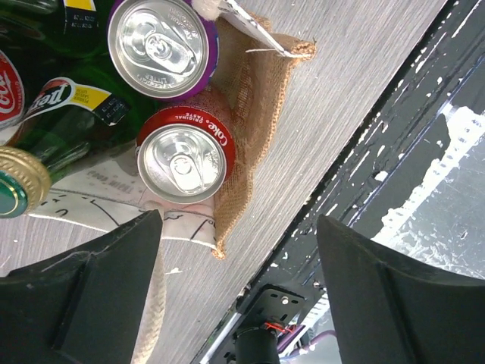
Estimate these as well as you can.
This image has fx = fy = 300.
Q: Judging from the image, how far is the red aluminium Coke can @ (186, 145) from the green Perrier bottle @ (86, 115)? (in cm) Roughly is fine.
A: 5 centimetres.
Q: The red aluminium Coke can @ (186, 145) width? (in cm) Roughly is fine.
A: 6 centimetres.
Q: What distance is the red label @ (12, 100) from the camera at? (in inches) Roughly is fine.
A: 6 inches.
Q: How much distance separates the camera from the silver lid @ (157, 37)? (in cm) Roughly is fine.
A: 16 centimetres.
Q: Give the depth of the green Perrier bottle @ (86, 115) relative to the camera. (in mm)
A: 154 millimetres.
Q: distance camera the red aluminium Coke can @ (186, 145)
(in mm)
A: 175 millimetres.
